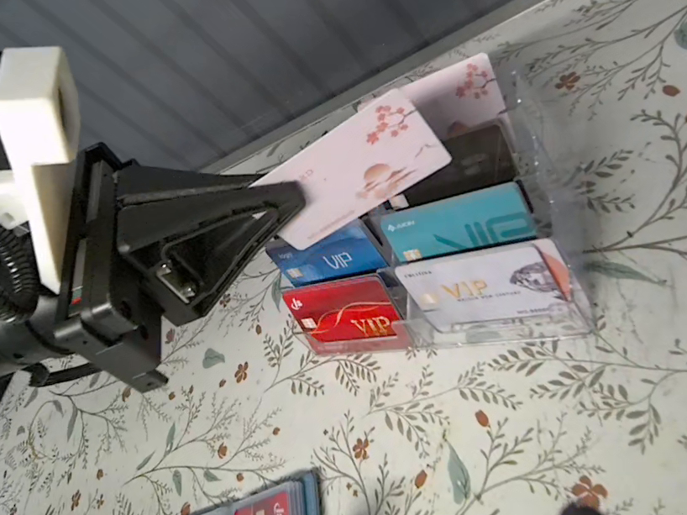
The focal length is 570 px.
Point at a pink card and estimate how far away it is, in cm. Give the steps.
Location: (458, 102)
Edges: (442, 68), (467, 130)
Apparent span = sqrt((467 - 442)^2 + (130 - 68)^2) = 67 px
Actual span: about 3.6 cm
Depth = focal length * actual span / apparent span = 570 * 3.6 / 67 = 30.6 cm
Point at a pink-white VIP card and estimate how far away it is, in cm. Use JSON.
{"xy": [380, 151], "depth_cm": 24.2}
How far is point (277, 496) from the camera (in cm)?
38.5
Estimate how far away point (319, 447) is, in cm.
39.7
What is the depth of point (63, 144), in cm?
19.6
